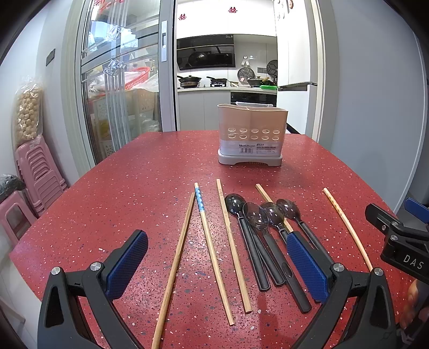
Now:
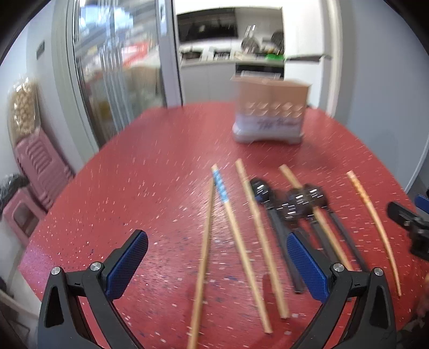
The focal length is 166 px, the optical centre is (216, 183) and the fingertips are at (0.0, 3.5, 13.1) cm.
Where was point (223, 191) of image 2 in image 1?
[201, 203]
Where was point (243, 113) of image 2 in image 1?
[226, 137]
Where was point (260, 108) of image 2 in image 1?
[242, 132]
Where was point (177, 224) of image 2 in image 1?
[159, 228]
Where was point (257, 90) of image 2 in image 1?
[239, 115]
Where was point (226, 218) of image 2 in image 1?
[201, 225]
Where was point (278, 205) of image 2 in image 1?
[250, 215]
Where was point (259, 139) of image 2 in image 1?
[241, 161]
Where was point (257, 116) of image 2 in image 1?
[238, 140]
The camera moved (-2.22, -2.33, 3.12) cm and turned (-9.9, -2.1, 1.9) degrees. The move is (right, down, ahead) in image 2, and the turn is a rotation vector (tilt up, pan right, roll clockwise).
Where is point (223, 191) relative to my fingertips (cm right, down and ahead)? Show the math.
Match in image 1: (201, 203)
Lens distortion: small
With the camera's turn undone = (201, 203) rotated by (9.9, 2.1, -1.9) degrees = (207, 175)
Parallax in x = 207 - 223 = -16 px
Pixels from centre = 207 - 216 = -9 px
Depth = (focal length * move right - pixels from centre * move ahead) / parallax = (166 * (-2.22) - (-9) * 3.12) / (-16) = (-368.52 - (-28.08)) / (-16) = -340.44 / (-16) = 21.3 cm
Right of the camera = (x - centre x) * depth / focal length = (223 - 216) * 21.3 / 166 = 0.9 cm
Down from the camera = (y - centre y) * depth / focal length = (191 - 183) * 21.3 / 166 = 1.0 cm
Offset = (right, down, depth) - fingertips = (0.9, 1.0, 21.3) - (0.0, 3.5, 13.1) = (0.9, -2.5, 8.2) cm
Between the fingers? no
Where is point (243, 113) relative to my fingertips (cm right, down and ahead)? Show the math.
Match in image 1: (226, 137)
Lens distortion: too large to triangulate
Depth ≈ 29.9 cm
Right of the camera ≈ 5.2 cm
Down from the camera ≈ -13.6 cm
Offset = (right, down, depth) - fingertips = (5.2, -13.6, 29.9) - (0.0, 3.5, 13.1) = (5.2, -17.1, 16.8) cm
Between the fingers? no
